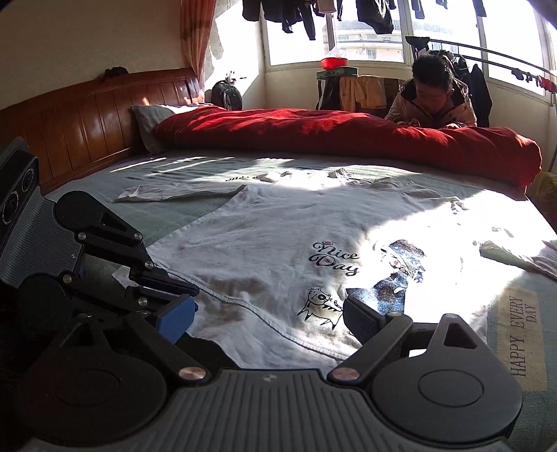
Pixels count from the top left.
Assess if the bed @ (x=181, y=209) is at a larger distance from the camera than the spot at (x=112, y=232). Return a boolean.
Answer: True
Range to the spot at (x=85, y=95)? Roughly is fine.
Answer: Approx. 101 centimeters.
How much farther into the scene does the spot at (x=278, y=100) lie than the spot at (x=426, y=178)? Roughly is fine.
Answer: Approx. 199 centimeters.
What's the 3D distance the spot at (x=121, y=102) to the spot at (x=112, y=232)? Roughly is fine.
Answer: Approx. 153 centimeters.
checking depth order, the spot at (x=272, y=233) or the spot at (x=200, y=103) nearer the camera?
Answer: The spot at (x=272, y=233).
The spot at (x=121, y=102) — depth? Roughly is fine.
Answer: Approx. 122 centimeters.
